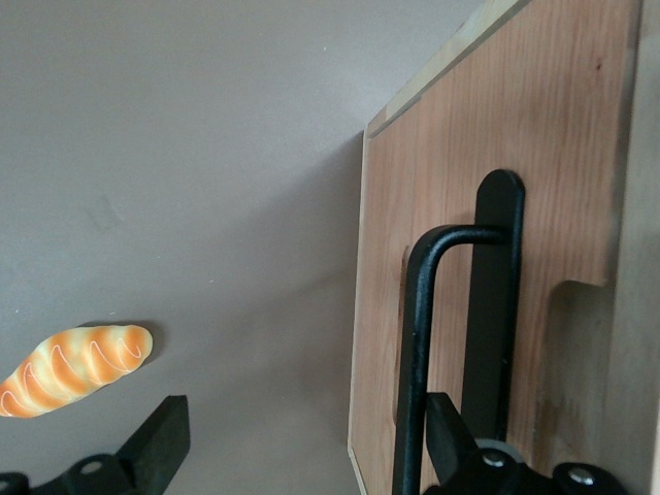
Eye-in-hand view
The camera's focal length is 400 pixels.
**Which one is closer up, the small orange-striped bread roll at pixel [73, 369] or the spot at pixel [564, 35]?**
The spot at pixel [564, 35] is in front.

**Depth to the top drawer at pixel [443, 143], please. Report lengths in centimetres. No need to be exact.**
It's 21cm away.

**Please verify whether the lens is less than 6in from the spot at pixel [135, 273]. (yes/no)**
no

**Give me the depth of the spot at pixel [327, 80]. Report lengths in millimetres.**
The camera is 382mm from the spot at pixel [327, 80].

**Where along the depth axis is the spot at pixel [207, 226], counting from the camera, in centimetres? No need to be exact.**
I'd estimate 38cm.

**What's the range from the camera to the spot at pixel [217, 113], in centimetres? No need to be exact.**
It's about 37cm away.

